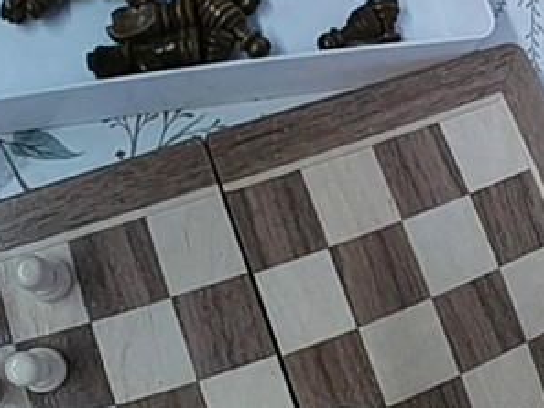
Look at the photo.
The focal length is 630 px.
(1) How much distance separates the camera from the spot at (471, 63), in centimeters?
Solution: about 24.7 centimeters
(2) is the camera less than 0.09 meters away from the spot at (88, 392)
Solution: no
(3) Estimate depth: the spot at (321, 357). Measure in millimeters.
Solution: about 214 millimeters
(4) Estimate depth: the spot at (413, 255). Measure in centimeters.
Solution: about 22.5 centimeters
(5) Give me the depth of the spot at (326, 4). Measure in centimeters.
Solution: about 27.4 centimeters
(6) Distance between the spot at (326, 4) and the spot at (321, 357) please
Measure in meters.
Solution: about 0.156 meters
